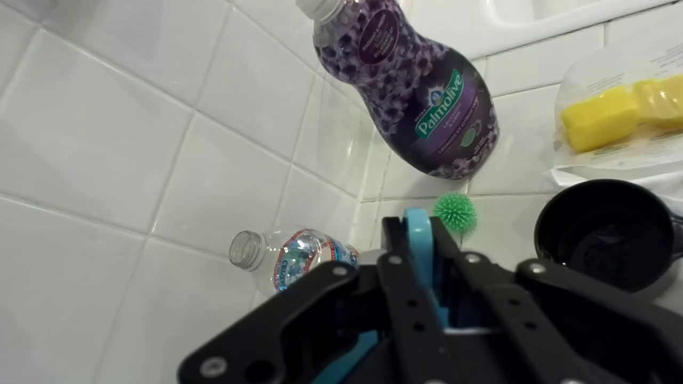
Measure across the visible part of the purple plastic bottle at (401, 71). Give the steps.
True size ~ 7.2 cm
Endpoints: (365, 102), (437, 42)
Size in pixels = sqrt((437 - 365)**2 + (102 - 42)**2) = 94 px
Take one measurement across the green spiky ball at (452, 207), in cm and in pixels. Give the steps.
True size ~ 4.6 cm
Endpoints: (441, 195), (473, 229)
Size in pixels = sqrt((473 - 441)**2 + (229 - 195)**2) = 47 px
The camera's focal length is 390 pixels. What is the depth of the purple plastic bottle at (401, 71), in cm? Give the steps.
Distance = focal length * true size / size in pixels = 390 * 7.2 / 94 = 29.9 cm
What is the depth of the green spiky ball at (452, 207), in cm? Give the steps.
Distance = focal length * true size / size in pixels = 390 * 4.6 / 47 = 38.2 cm
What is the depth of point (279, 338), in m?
0.092
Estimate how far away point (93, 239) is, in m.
0.278
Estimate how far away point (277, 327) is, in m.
0.095
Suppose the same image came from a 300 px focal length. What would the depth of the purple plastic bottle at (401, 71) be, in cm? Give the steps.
Distance = focal length * true size / size in pixels = 300 * 7.2 / 94 = 23.0 cm
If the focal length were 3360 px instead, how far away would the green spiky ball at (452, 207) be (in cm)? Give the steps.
Distance = focal length * true size / size in pixels = 3360 * 4.6 / 47 = 328.9 cm
